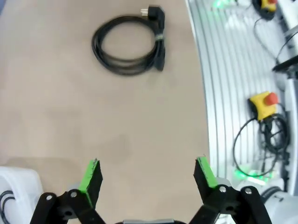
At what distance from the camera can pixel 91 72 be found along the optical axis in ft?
1.102

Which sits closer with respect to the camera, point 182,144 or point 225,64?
point 182,144

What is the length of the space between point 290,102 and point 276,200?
14.73 inches

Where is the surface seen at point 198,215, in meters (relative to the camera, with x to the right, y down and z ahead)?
(0.025, 0.051, 0.073)

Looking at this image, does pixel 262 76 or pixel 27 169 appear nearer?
pixel 27 169

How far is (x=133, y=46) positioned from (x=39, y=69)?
22.8cm

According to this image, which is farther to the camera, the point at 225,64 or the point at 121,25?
the point at 225,64

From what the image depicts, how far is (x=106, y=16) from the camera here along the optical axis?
13.75 inches

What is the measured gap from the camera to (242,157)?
490 millimetres

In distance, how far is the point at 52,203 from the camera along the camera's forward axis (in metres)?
0.080

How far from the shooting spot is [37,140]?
1.034ft

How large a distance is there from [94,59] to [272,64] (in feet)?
2.155

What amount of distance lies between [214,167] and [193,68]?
1.038 feet

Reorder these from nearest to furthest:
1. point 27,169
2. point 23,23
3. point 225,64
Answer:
point 27,169 < point 23,23 < point 225,64

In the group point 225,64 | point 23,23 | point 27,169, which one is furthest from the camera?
point 225,64

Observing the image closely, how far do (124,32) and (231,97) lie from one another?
1.259 ft

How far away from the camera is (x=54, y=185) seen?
0.310 metres

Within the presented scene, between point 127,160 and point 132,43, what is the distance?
0.813 feet

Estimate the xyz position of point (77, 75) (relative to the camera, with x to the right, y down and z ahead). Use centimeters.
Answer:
(-15.1, -8.5, 33.3)

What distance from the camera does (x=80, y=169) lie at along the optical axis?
31.8cm

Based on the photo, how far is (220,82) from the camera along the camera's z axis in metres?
0.507

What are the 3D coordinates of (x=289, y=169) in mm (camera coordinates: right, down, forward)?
(553, 213, 472)

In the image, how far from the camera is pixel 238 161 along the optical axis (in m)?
0.488
